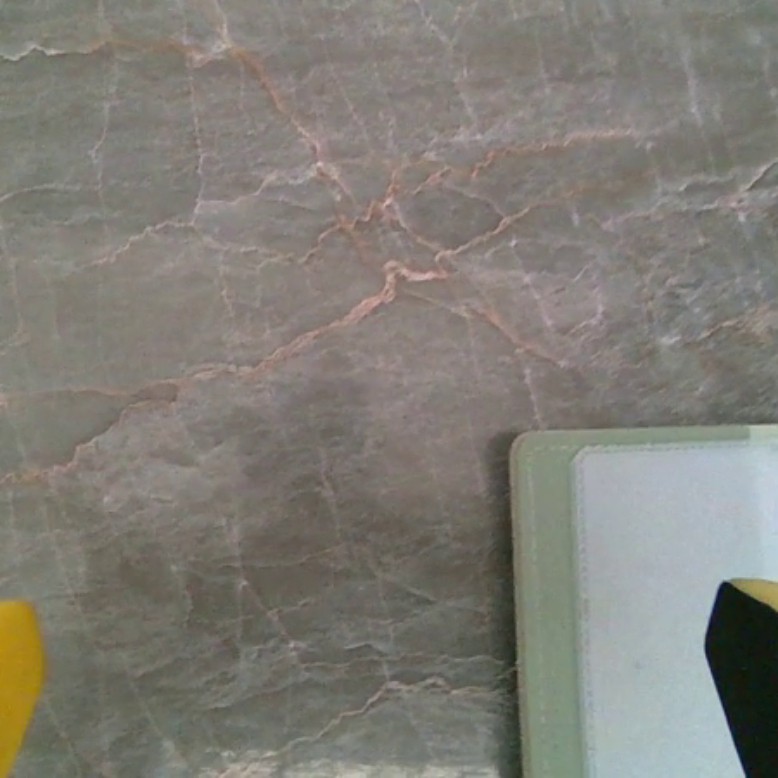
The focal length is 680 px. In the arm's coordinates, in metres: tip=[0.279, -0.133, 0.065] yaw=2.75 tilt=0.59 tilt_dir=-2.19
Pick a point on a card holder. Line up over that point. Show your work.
Card holder: pixel (683, 536)
Spot straight below the gripper: (337, 555)
Offset right in the picture ≈ 0.078 m
Offset up in the picture ≈ 0.002 m
Picture right, in the arm's axes = (cos(yaw), sin(yaw)) = (cos(2.75), sin(2.75)) = (-0.924, 0.382)
Picture up, in the arm's axes = (-sin(yaw), cos(yaw)) = (-0.382, -0.924)
Move = offset right × picture right + offset up × picture up = 0.078 × (-0.924, 0.382) + 0.002 × (-0.382, -0.924) = (-0.073, 0.028) m
Goal = tip + move = (0.279, -0.133) + (-0.073, 0.028) = (0.206, -0.105) m
Length of the move = √((-0.073)² + 0.028²) = 0.078 m
Lined up before the move (within 0.02 m)? 0.078 ≥ 0.02, so no
